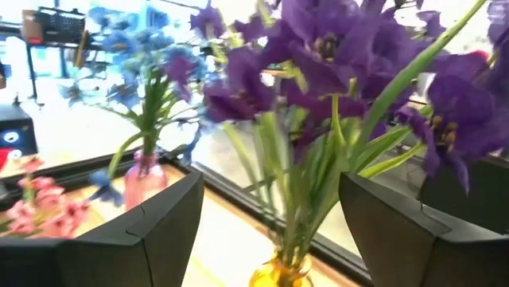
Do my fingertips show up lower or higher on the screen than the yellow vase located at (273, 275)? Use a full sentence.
In the picture, the fingertips appear higher than the yellow vase located at (273, 275).
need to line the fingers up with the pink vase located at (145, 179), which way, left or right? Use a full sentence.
Aligning the TCP with the pink vase located at (145, 179) requires a shift to the left.
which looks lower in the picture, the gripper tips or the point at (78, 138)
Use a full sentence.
The gripper tips are lower in the picture.
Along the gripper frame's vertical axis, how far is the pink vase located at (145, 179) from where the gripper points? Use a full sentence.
The up/down offset of the pink vase located at (145, 179) from the tool axis, in the gripper's own frame, is 12.1 cm down.
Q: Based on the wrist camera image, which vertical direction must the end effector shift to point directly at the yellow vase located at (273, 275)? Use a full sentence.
In the camera picture, the jaws need to travel toward the yellow vase located at (273, 275) by going down.
